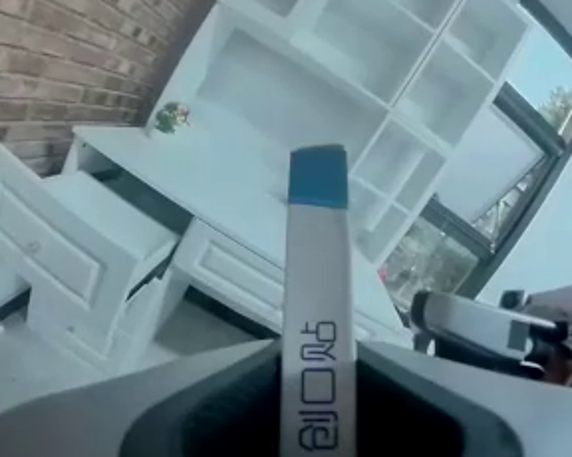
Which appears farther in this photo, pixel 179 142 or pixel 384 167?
pixel 384 167

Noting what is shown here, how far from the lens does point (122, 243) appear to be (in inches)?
18.57

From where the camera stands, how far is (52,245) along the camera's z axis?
1.562 feet

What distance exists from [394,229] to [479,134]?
105.2cm

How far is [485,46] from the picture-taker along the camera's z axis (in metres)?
0.995

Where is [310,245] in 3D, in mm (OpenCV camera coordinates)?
(8, 6, 102)

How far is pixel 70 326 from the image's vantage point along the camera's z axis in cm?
53.9

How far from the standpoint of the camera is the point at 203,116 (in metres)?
1.262

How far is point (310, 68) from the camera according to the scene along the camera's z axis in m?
1.053

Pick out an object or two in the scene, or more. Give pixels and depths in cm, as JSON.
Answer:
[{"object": "box", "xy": [320, 366], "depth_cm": 9.1}]

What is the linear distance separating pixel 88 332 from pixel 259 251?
403 mm

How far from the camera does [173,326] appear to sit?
4.524 ft

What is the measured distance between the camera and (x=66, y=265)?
1.592ft

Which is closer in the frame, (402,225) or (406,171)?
(402,225)

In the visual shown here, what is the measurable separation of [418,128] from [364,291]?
57.3 centimetres

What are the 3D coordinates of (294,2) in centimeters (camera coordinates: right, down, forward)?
(1.9, -74.3, 83.3)

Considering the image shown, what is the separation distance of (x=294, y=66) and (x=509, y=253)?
173.4cm

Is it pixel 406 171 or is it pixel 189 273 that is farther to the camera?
pixel 406 171
